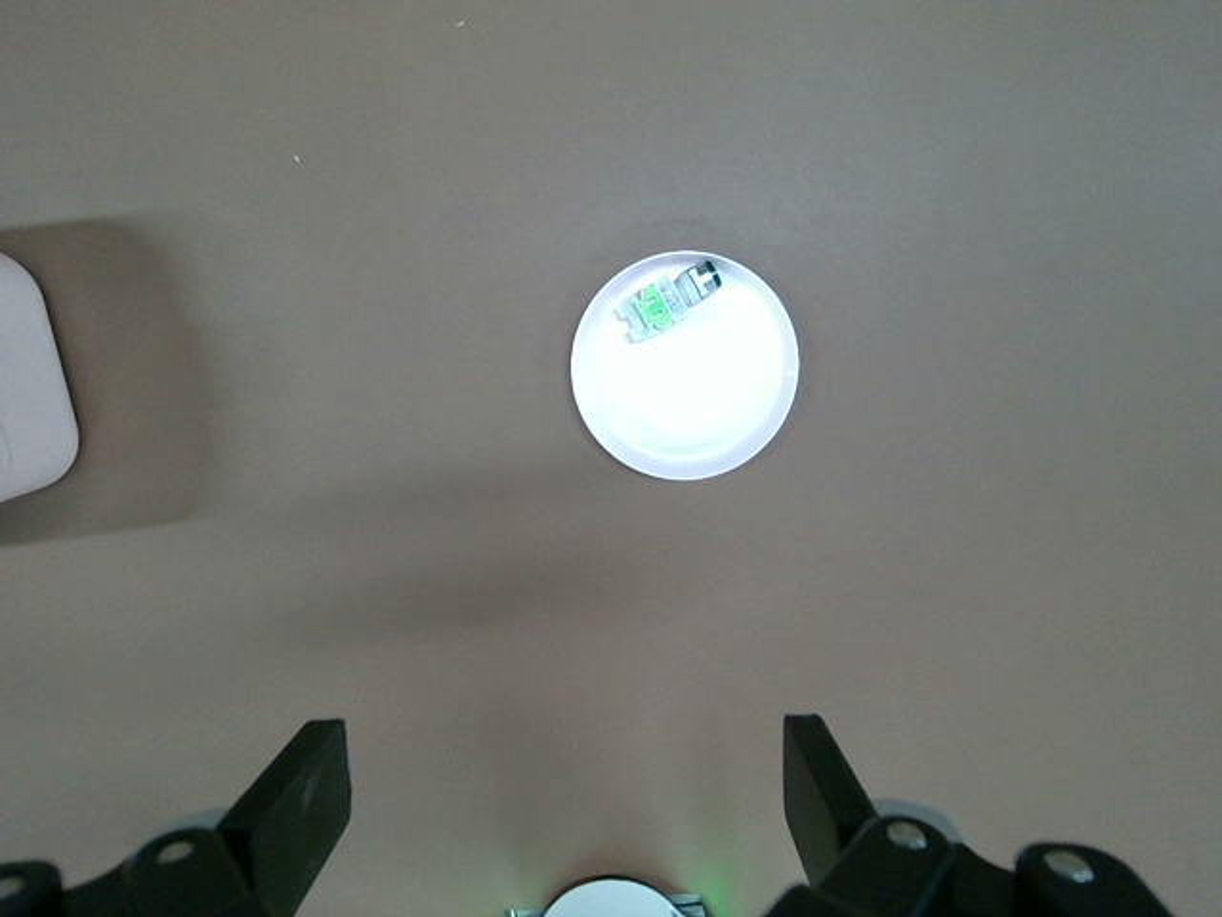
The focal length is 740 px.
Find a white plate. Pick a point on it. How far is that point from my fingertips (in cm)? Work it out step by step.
Where the fingertips would meet: at (566, 730), depth ≈ 16.4 cm
White plate: at (684, 402), depth ≈ 61.8 cm
Forward = object depth - fingertip depth = 61.8 - 16.4 = 45.4 cm
Right of the fingertips ≈ 6.9 cm
Down from the fingertips ≈ -10.9 cm
Straight-line distance = √(forward² + right² + down²) = √(45.4² + 6.9² + (-10.9)²) = 47.2 cm
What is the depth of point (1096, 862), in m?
0.094
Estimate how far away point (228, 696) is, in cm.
66.4
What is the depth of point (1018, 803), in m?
0.680
